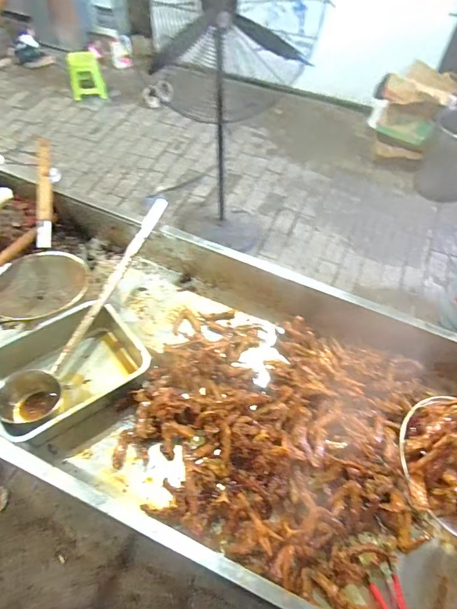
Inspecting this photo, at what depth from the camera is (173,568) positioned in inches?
49.65

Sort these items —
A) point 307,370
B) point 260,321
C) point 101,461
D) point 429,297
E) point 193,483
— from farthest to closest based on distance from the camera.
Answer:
point 429,297 > point 260,321 > point 307,370 > point 101,461 > point 193,483

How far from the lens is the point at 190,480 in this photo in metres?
0.818

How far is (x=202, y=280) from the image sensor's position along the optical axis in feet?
4.289

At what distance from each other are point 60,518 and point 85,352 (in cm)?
75.9

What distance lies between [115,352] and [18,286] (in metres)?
0.405

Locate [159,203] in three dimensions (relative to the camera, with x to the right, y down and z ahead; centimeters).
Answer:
(-21.4, -29.4, 126.8)

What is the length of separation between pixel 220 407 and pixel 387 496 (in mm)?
464

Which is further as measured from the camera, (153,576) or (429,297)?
(429,297)

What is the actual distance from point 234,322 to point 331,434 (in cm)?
48.8

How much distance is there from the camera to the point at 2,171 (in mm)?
1473

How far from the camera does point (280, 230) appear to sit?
2.634 metres

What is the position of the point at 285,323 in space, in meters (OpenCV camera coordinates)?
(0.174, 0.069, 1.166)

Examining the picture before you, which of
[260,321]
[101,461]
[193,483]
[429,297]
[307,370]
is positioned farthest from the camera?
[429,297]

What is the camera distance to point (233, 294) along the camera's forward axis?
1284 millimetres

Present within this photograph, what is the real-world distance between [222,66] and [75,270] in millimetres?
1226

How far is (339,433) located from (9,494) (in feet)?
4.699

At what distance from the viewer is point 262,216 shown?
106.58 inches

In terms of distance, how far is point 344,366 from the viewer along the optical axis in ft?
3.339

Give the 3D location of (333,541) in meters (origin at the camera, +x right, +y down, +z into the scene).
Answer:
(0.231, 0.518, 0.732)

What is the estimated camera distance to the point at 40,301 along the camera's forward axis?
122.5 centimetres

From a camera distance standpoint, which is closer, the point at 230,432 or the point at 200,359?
the point at 230,432
